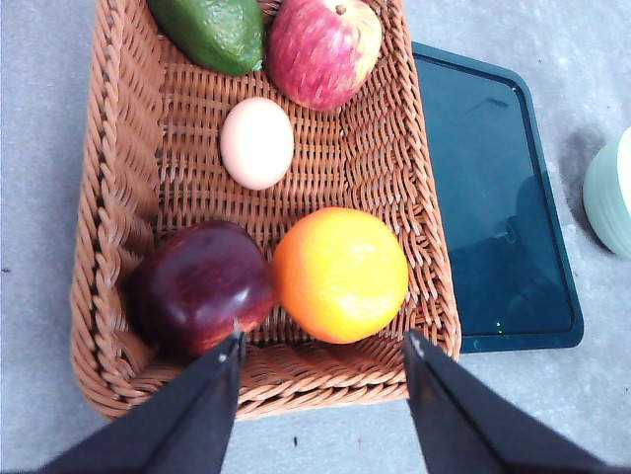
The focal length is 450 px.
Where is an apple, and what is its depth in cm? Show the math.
Pixel: (325, 41)
Opposite edges: (267, 55), (377, 55)
Apparent span = 377 − 267 = 110 px
Physical span ≈ 7.1 cm
Depth = focal length × physical span / apparent span = 450 × 7.1 / 110 = 29.0 cm
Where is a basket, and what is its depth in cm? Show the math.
Pixel: (156, 180)
Opposite edges: (79, 209), (438, 209)
Apparent span = 438 − 79 = 359 px
Physical span ≈ 19.9 cm
Depth = focal length × physical span / apparent span = 450 × 19.9 / 359 = 24.9 cm
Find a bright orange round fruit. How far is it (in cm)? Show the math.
Pixel: (340, 262)
Opposite edges: (309, 215), (371, 332)
Apparent span = √((371 − 309)² + (332 − 215)²) = 132 px
Physical span ≈ 7.2 cm
Depth = focal length × physical span / apparent span = 450 × 7.2 / 132 = 24.5 cm
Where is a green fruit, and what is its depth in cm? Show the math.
Pixel: (218, 34)
Opposite edges: (171, 37), (261, 37)
Apparent span = 261 − 171 = 90 px
Physical span ≈ 5.7 cm
Depth = focal length × physical span / apparent span = 450 × 5.7 / 90 = 28.5 cm
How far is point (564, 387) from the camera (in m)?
0.37
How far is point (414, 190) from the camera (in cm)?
28.9
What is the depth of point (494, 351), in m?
0.34
